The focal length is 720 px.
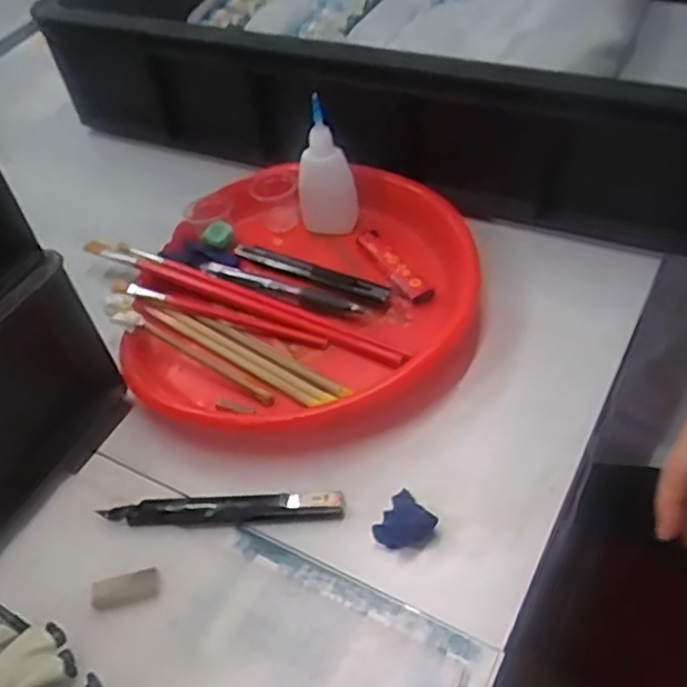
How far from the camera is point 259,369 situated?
18.85 inches

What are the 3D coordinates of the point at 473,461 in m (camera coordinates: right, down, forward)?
(0.076, 0.069, 0.423)

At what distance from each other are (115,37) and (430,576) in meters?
0.501

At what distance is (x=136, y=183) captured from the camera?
27.10 inches

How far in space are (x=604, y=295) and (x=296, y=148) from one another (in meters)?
0.282

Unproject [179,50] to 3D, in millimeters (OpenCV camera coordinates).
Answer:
(-130, -233, 576)

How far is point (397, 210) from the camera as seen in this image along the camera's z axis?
0.556m

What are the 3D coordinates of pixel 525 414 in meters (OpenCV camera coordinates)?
(0.111, 0.043, 0.444)

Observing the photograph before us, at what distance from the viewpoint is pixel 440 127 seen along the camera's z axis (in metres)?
0.527

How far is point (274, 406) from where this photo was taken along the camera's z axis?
0.459m

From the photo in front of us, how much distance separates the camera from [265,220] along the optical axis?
577mm

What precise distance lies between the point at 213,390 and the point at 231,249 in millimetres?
129

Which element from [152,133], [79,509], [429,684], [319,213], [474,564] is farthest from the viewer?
[152,133]

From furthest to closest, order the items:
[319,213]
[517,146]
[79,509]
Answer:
[319,213] > [517,146] > [79,509]

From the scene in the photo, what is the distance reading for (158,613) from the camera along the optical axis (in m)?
0.373

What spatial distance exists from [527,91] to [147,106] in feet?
1.165

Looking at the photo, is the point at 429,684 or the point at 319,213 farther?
the point at 319,213

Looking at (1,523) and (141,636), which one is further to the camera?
(1,523)

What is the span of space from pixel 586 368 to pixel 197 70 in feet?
1.253

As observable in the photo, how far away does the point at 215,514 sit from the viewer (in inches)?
16.23

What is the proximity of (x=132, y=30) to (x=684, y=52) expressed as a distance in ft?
1.777

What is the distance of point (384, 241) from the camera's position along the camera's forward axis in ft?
1.768

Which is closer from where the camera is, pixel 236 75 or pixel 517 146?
pixel 517 146
